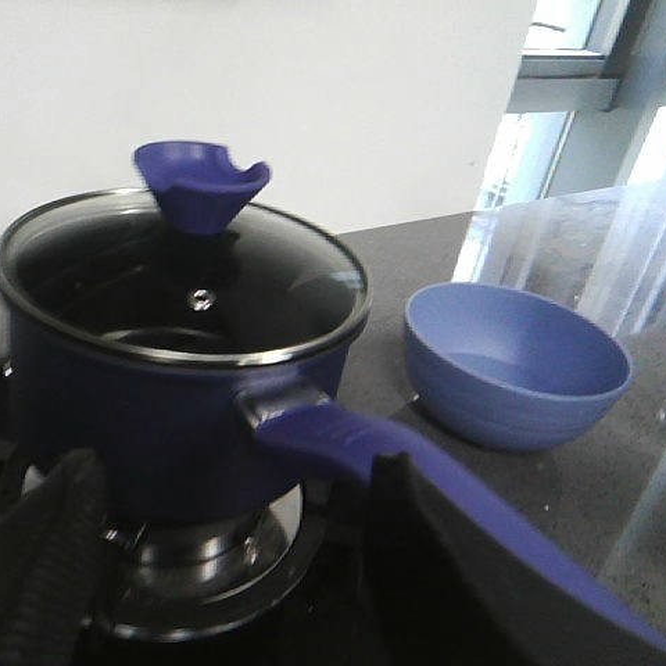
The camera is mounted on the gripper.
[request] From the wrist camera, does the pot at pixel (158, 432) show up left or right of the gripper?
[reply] Left.
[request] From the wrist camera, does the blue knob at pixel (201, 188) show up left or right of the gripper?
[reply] Left.
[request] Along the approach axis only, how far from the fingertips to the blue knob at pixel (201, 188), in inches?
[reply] Approximately 6.9in.
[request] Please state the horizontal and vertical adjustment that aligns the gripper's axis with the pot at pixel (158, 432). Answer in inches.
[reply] Left 1.1in / down 2.5in.
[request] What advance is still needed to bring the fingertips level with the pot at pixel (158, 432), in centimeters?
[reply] Approximately 12.7cm.
